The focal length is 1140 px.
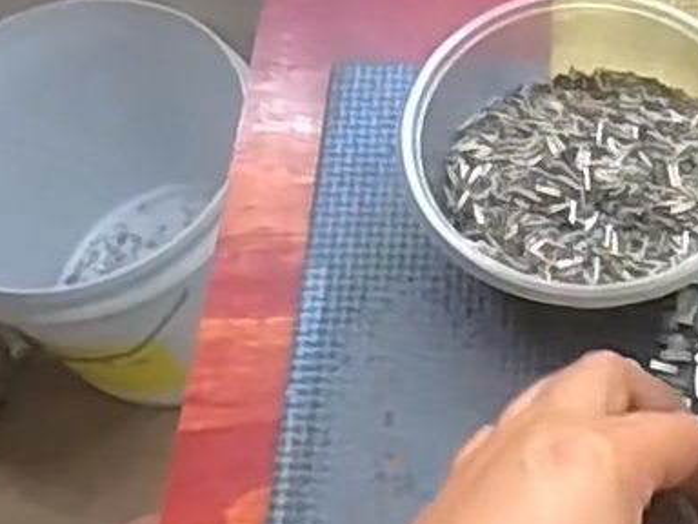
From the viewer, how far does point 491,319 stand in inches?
14.56

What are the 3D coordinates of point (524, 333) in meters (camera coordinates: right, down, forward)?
(0.058, 0.023, 0.367)

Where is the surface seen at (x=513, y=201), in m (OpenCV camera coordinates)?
(0.054, -0.020, 0.363)

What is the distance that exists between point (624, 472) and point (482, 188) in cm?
13.3

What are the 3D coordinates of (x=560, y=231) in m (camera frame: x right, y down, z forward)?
(0.067, -0.009, 0.355)

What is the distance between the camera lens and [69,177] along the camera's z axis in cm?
112.8

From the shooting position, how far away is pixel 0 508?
1.124 meters

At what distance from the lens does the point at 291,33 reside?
45.2 centimetres

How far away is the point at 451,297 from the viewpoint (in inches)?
14.80

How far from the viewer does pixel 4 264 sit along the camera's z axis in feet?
3.560

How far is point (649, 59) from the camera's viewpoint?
37.8 cm

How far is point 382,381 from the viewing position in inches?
14.43

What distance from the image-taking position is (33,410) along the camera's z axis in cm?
114.4
